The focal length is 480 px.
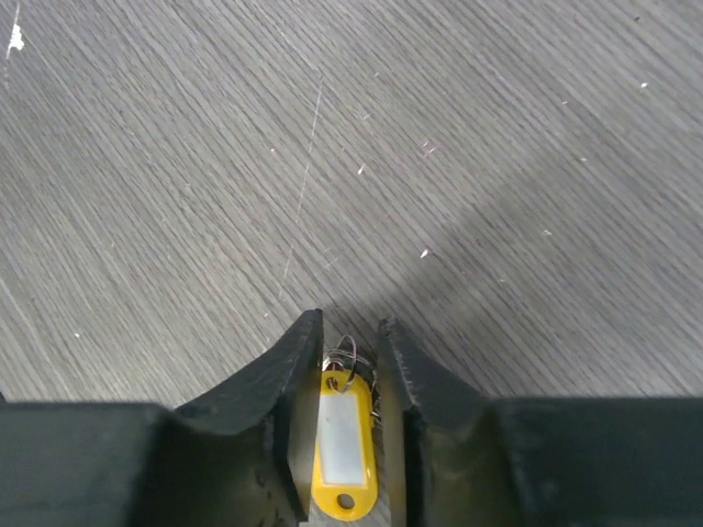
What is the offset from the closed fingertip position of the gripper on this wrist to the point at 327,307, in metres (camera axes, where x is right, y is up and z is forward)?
(-0.007, 0.005, 0.009)

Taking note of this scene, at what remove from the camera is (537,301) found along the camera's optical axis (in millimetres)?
139

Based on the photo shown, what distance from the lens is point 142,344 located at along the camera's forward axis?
179mm

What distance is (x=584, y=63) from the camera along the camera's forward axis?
0.138 meters

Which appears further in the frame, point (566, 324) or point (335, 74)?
point (335, 74)

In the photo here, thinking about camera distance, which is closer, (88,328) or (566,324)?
(566,324)

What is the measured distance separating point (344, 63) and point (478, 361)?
0.350ft

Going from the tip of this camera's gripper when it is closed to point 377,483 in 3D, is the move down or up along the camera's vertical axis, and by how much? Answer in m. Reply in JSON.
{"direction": "down", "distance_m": 0.050}

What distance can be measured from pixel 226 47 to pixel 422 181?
8.8 cm

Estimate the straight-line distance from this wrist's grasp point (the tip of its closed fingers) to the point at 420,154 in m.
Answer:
0.059

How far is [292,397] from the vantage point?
0.309 ft

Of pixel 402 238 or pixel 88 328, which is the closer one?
pixel 402 238

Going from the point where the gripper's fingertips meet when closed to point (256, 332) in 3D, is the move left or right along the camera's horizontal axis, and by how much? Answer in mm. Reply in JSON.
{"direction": "left", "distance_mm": 32}

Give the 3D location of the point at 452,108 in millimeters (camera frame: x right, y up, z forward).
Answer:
(32, 49, 149)

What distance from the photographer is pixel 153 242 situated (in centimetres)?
17.9

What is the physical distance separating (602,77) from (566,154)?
24 mm

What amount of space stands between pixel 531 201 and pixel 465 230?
0.021m

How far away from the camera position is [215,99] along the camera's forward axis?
17.3cm

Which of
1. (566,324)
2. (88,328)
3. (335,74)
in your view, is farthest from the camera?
(88,328)

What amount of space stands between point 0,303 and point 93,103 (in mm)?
93

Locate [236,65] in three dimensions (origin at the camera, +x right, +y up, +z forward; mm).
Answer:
(-41, 71, 171)

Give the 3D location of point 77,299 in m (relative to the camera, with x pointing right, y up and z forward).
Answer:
(-0.109, -0.014, 0.188)

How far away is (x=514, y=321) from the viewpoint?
14.1 centimetres

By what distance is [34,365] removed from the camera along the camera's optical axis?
0.635 feet

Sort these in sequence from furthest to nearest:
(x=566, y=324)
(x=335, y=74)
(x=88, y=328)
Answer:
(x=88, y=328) → (x=335, y=74) → (x=566, y=324)

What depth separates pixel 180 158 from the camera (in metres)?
0.177

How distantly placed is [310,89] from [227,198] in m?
0.048
